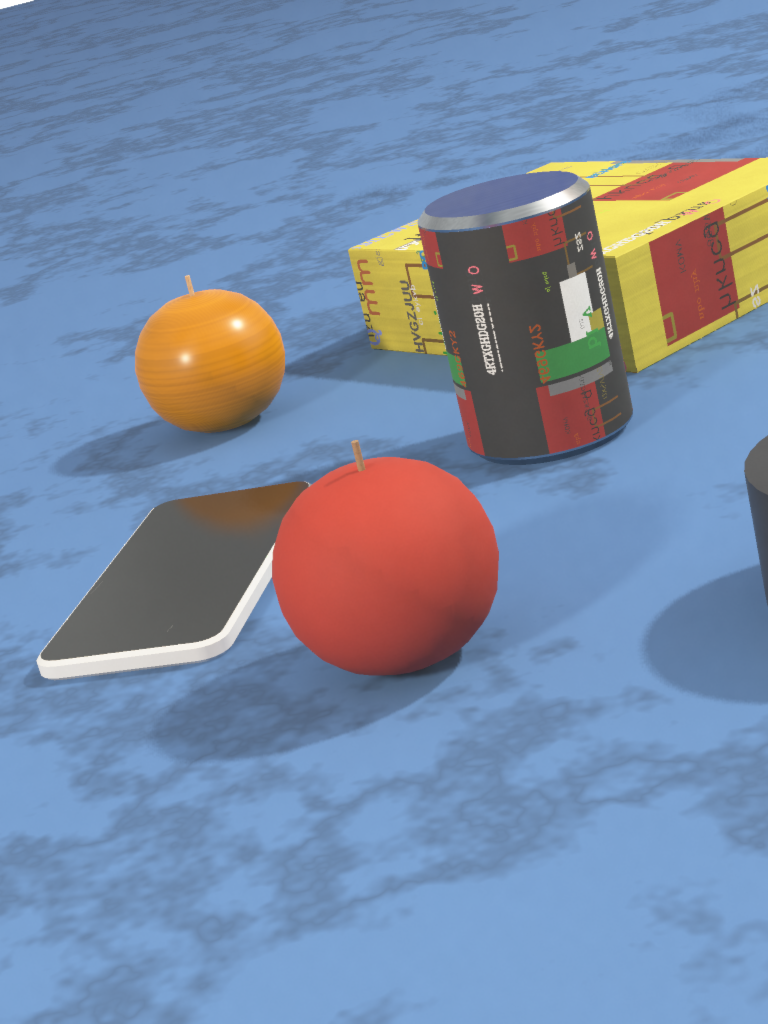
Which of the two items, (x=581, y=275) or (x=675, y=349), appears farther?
(x=675, y=349)

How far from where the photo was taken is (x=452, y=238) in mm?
765

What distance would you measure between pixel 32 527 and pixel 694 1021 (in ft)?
1.683

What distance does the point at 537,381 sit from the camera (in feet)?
2.552

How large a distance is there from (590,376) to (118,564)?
8.34 inches

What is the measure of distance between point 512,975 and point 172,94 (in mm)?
1986

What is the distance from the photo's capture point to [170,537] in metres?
0.791

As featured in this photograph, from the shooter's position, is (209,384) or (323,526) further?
(209,384)

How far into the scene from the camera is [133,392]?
3.458 ft

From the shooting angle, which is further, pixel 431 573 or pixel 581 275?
pixel 581 275

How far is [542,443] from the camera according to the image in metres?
0.788

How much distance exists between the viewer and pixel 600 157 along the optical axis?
1.363 m

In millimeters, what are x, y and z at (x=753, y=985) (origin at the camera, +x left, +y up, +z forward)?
(-86, -111, 437)

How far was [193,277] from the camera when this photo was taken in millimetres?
1301

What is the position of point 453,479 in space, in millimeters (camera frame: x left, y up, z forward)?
(-23, 11, 625)

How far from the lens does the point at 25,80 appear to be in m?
2.936

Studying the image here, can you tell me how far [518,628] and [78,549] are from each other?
25.8 centimetres
